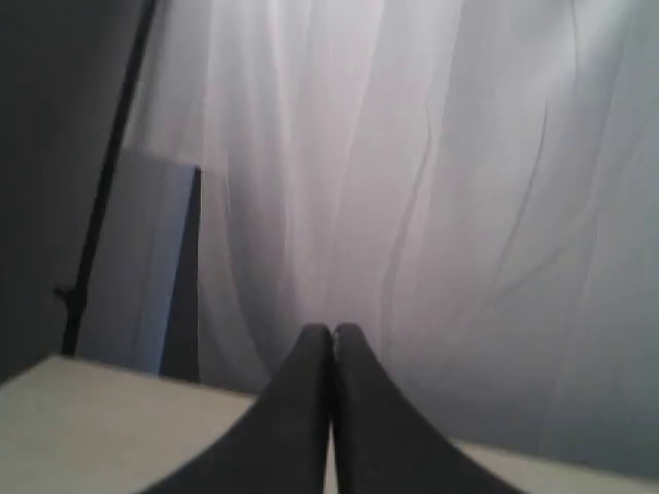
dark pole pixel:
[104, 185]
